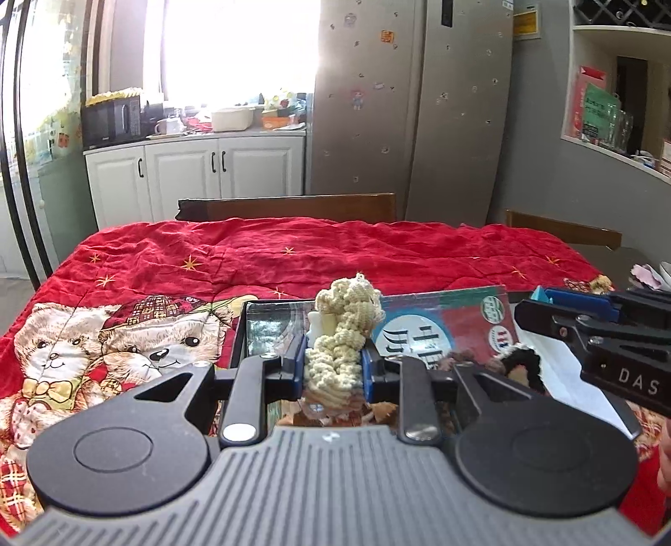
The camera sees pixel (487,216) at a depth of 58 inches.
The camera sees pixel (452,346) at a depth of 10 inches.
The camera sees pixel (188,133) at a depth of 57 inches.
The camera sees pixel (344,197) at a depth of 25 inches.
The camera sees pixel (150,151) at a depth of 55 inches.
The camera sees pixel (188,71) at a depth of 63 inches.
